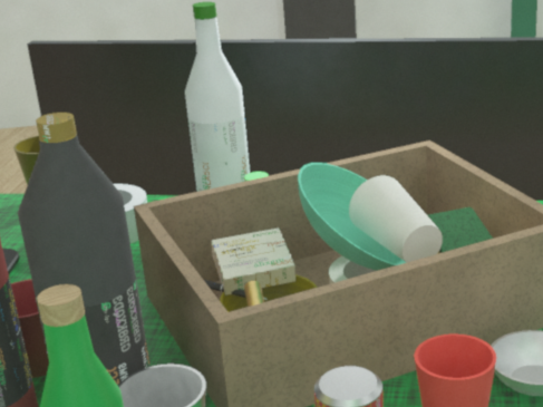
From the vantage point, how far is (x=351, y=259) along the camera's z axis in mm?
988

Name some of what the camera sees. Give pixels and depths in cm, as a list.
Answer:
- box (253,260): 106.3 cm

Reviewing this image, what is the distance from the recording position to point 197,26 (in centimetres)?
122.1

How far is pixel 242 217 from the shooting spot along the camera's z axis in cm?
113.3

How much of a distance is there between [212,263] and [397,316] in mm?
306

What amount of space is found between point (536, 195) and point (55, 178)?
1.025 m

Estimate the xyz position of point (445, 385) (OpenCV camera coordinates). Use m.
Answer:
(0.149, 0.156, 0.779)

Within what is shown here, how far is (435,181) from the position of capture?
1.195 meters

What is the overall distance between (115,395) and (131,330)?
0.469 feet

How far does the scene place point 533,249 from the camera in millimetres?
947

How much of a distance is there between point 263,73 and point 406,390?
2.650ft

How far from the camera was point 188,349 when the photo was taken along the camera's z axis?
97.8 centimetres

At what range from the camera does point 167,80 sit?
1634 millimetres

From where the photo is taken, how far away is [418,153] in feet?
3.930

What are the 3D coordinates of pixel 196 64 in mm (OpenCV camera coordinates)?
(-98, -185, 1239)
